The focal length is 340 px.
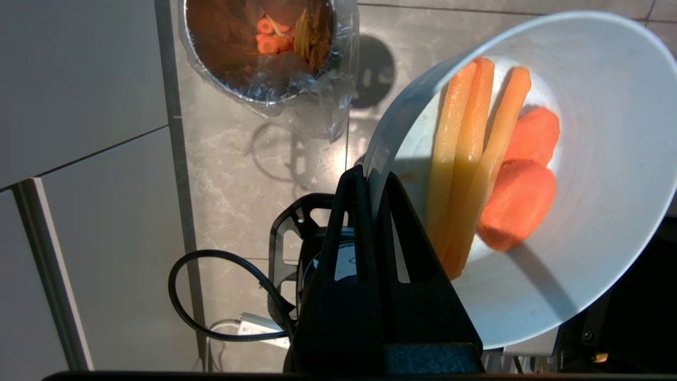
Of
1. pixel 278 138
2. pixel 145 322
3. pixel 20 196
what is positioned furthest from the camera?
pixel 278 138

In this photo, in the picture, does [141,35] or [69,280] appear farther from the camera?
[141,35]

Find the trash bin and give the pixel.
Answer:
(264, 50)

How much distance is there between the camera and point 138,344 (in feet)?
1.968

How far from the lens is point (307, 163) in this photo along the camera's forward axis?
0.794 metres

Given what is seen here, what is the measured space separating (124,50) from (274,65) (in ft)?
0.736

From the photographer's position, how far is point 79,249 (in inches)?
17.38

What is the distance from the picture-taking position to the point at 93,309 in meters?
0.476

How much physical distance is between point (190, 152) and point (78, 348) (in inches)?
17.69

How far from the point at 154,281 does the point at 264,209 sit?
0.285 m

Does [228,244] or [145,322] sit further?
[228,244]

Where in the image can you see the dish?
(560, 221)

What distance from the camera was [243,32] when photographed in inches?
22.97

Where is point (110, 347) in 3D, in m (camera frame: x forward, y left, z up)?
(0.519, 0.348, -0.229)

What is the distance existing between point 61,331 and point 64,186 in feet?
0.587

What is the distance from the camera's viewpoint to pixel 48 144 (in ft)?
1.264

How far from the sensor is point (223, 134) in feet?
2.517

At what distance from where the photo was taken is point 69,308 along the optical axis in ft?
1.407

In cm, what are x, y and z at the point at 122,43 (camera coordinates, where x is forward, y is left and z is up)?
(49.9, 31.8, 22.5)
